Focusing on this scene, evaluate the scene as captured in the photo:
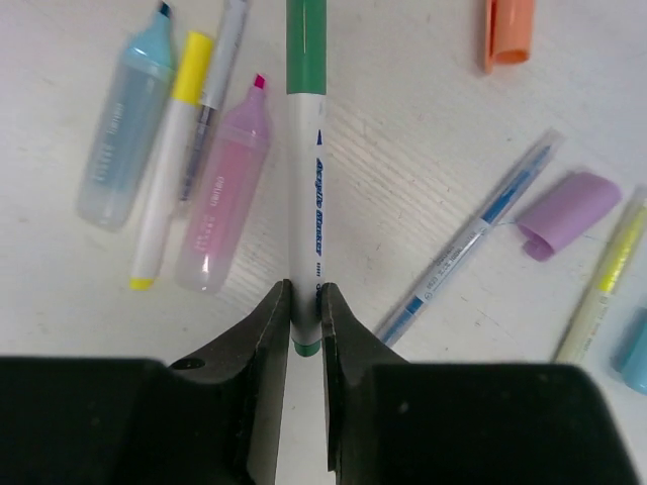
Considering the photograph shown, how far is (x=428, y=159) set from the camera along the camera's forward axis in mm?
190

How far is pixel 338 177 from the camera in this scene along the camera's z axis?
0.191 metres

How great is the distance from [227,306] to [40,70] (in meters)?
0.142

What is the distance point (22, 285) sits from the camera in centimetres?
20.0

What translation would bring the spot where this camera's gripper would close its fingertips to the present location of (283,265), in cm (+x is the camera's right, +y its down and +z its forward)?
(-1.4, -0.8, 4.8)

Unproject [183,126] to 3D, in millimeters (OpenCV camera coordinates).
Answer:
(-64, -56, 181)

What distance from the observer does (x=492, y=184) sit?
191mm

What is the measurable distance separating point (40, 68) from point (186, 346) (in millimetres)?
150

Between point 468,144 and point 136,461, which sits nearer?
point 136,461

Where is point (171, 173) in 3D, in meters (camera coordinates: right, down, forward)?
(-0.071, -0.035, 0.184)

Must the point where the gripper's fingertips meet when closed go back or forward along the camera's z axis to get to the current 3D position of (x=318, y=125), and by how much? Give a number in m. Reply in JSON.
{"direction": "back", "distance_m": 0.022}

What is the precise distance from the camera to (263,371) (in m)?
0.078

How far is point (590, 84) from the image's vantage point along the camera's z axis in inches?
7.26

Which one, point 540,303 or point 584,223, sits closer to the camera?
point 584,223

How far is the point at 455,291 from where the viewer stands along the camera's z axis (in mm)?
200

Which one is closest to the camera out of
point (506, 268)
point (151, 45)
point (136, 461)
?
point (136, 461)

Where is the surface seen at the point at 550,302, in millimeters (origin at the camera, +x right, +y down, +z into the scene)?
(116, 28, 201)

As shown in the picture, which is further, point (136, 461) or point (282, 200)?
point (282, 200)

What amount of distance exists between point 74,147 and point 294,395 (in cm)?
16.6

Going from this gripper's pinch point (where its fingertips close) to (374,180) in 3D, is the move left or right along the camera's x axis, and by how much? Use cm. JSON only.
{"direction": "right", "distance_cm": 3.1}

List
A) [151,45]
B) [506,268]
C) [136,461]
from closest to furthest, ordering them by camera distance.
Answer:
[136,461] → [151,45] → [506,268]

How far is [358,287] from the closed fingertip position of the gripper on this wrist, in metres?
0.056

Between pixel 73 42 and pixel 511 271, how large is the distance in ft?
0.776

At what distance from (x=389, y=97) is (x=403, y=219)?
0.191ft

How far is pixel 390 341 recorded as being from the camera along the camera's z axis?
0.200 metres

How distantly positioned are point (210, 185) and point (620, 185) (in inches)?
7.80

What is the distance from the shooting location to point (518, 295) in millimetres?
201
